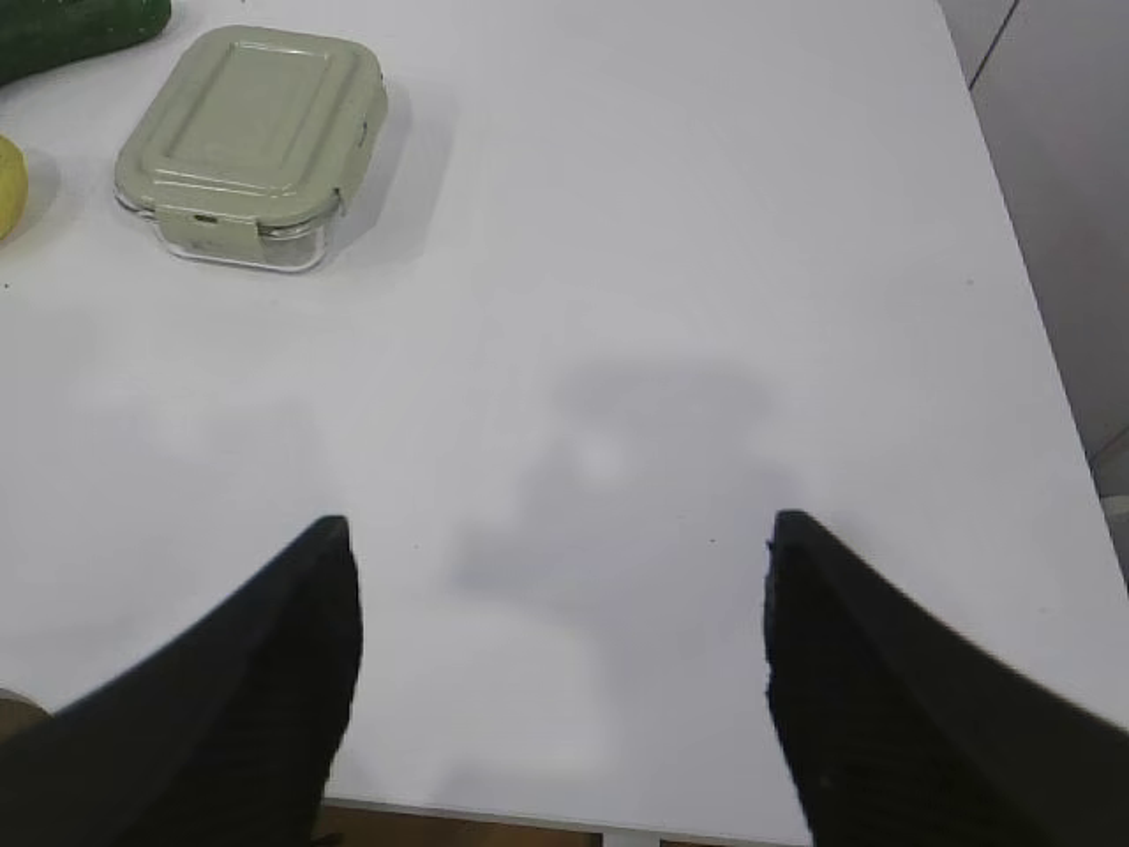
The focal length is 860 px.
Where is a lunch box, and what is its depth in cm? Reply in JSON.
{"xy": [258, 140], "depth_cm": 40.9}
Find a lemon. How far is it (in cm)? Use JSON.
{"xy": [9, 184], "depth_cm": 41.7}
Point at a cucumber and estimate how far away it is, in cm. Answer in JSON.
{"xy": [78, 30], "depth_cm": 50.6}
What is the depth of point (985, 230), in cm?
50.5
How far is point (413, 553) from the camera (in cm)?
35.9
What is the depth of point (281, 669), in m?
0.089
